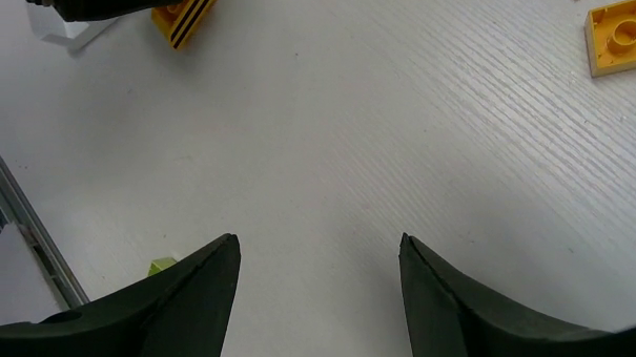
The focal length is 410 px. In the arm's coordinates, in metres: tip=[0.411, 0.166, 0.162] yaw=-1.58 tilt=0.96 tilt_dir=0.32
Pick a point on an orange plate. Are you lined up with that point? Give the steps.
Orange plate: at (631, 33)
Going straight down, the gripper lands at: (416, 223)
Gap right in the picture: about 0.120 m
Gap up in the picture: about 0.107 m
Picture right, in the arm's axes = (cos(yaw), sin(yaw)) = (cos(-1.58), sin(-1.58)) = (-0.009, -1.000)
Picture up, in the arm's axes = (-sin(yaw), cos(yaw)) = (1.000, -0.009)
Move = gap right * picture right + gap up * picture up = 0.120 * (-0.009, -1.000) + 0.107 * (1.000, -0.009) = (0.106, -0.121) m
New position = tip + move = (0.411, 0.166) + (0.106, -0.121) = (0.517, 0.045) m
Distance to move = sqrt(0.106^2 + (-0.121)^2) = 0.161 m
Lined up (within 0.02 m)? 0.161 >= 0.02, so no
